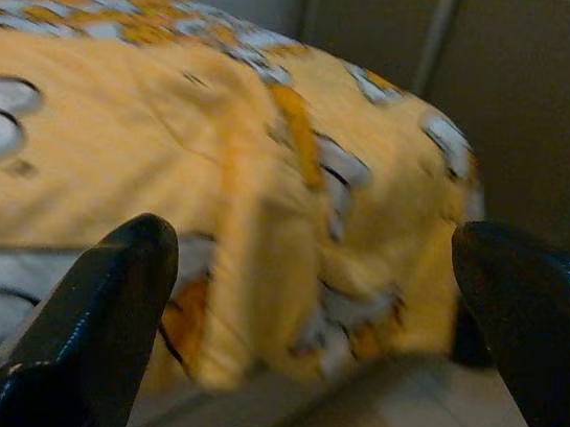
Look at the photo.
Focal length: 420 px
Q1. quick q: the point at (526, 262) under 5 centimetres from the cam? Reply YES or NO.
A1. NO

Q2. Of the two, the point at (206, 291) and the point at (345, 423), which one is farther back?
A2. The point at (345, 423) lies farther out.

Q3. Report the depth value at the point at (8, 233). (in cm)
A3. Close to 32.8 centimetres.

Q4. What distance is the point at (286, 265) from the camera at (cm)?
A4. It's roughly 42.0 centimetres from the lens.

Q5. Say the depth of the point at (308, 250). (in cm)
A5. That's 44.0 centimetres.

